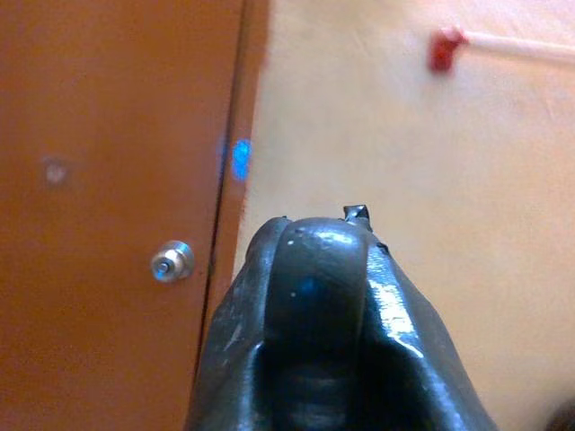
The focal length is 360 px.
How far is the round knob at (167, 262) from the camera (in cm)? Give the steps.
Real span ≈ 6.9 cm
Opposite edges: (152, 269), (192, 253)
Apparent span = √((192 − 152)² + (269 − 253)²) = 43 px
Distance from the camera = focal length × real span ÷ apparent span = 360 × 6.9 ÷ 43 = 57.8 cm
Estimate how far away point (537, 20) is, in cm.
57.1
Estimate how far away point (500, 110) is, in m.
0.583
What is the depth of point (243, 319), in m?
0.064
